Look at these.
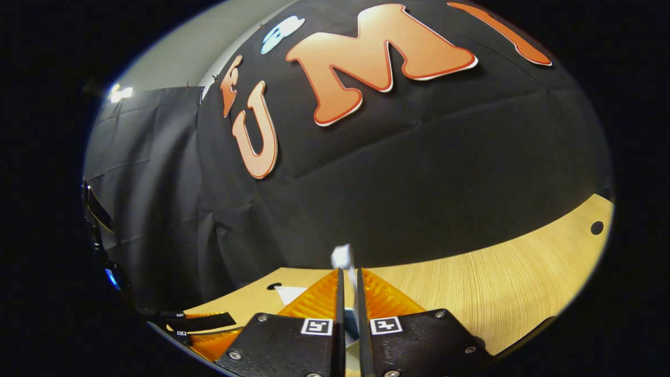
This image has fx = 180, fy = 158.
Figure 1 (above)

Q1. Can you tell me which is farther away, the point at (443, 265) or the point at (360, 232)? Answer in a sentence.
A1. For the point at (443, 265) versus the point at (360, 232), the deeper object is the point at (360, 232).

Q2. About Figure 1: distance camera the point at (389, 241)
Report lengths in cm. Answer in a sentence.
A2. The point at (389, 241) appears at a camera distance of 34.8 centimeters.

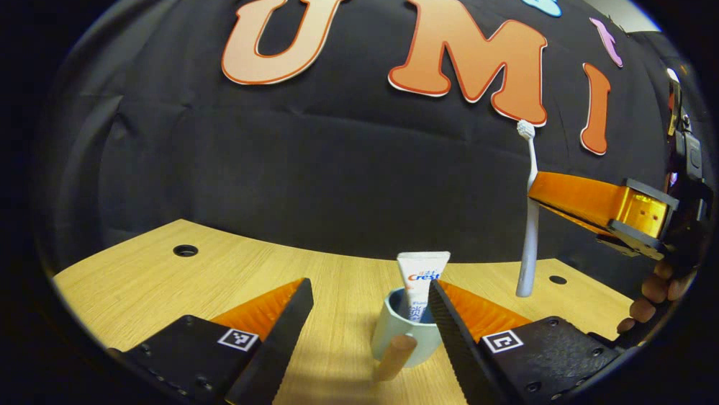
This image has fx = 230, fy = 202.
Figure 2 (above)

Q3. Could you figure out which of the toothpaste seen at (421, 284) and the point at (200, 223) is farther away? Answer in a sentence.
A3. Of the toothpaste seen at (421, 284) and the point at (200, 223), the one farther from the camera is the point at (200, 223).

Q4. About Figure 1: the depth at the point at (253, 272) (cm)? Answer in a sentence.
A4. The z-distance from the camera to the point at (253, 272) is 65.9 centimeters.

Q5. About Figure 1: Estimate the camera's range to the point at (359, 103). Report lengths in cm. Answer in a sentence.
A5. The camera is separated from the point at (359, 103) by 30.0 centimeters.

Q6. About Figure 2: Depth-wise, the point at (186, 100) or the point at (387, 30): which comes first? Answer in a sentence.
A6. Between the point at (186, 100) and the point at (387, 30), the one that comes first in depth is the point at (387, 30).

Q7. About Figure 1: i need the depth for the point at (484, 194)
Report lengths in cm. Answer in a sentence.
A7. The point at (484, 194) appears at a camera distance of 22.3 centimeters.

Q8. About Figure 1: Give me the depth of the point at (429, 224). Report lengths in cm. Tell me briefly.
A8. The depth at the point at (429, 224) is 29.2 centimeters.

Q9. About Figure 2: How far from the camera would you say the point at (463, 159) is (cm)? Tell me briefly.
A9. The point at (463, 159) is at a depth of 42.6 centimeters.

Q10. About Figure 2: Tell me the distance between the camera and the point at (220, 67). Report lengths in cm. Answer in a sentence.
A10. From the look of it, the point at (220, 67) is 40.5 centimeters from the camera.

